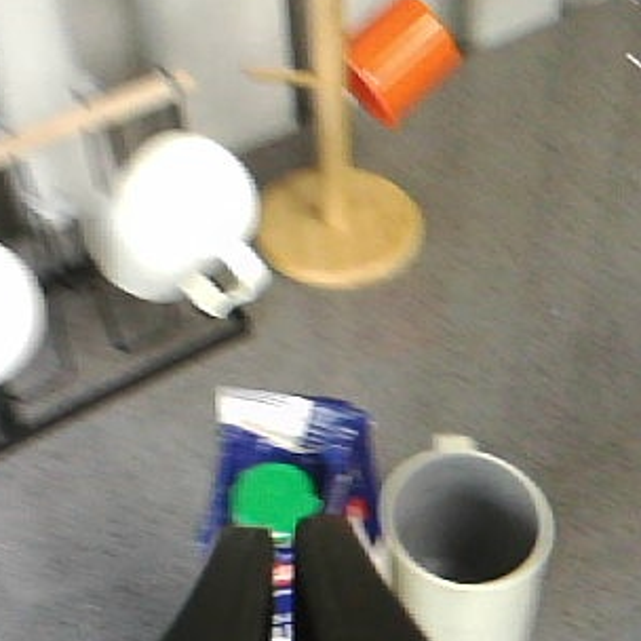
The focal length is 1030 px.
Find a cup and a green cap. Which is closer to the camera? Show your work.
Cup: pixel (479, 593), depth ≈ 49.1 cm
Green cap: pixel (273, 496), depth ≈ 41.9 cm
Depths: 41.9 < 49.1
Closer to the camera: green cap
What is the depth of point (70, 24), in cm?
73.0
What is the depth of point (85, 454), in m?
0.679
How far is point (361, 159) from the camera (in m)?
0.881
